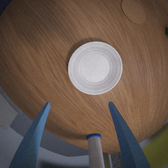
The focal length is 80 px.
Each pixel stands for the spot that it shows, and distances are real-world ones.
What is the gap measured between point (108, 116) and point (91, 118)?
0.246ft

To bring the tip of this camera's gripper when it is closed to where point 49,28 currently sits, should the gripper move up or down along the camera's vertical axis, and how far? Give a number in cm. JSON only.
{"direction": "up", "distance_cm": 17.8}

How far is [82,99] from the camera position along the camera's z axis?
0.860 ft

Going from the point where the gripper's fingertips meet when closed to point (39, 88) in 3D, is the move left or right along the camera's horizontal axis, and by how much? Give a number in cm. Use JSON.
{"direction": "left", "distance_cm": 15.0}

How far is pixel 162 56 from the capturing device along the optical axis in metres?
0.189

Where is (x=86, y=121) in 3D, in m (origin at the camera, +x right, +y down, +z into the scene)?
(0.010, 0.167, 0.319)

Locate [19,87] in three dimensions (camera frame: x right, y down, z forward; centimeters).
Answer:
(-25.8, 1.4, 23.4)

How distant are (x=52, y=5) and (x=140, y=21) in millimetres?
270

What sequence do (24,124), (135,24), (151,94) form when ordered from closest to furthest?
(135,24), (151,94), (24,124)

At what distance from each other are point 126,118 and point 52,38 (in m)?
0.461

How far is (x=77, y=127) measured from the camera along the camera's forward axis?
0.343 meters

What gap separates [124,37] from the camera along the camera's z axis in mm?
172

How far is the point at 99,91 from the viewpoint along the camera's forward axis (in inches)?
8.89

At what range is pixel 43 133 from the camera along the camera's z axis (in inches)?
69.64

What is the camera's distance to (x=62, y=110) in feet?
0.933

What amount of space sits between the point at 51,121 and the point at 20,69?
0.271m

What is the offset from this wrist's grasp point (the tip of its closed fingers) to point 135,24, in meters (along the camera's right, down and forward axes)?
(0.168, -0.210, 0.058)

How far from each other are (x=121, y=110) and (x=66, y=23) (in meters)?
0.372

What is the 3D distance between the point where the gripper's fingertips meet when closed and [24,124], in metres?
2.633

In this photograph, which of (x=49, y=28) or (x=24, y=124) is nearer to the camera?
(x=49, y=28)

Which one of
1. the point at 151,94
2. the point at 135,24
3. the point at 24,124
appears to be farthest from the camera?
the point at 24,124

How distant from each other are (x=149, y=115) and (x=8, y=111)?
2431mm

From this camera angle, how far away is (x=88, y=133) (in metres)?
0.375

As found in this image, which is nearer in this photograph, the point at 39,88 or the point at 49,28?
the point at 49,28

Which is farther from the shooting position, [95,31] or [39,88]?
[39,88]

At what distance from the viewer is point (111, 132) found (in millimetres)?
394

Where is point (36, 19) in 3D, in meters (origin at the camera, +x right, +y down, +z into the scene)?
(-0.136, -0.187, 0.138)
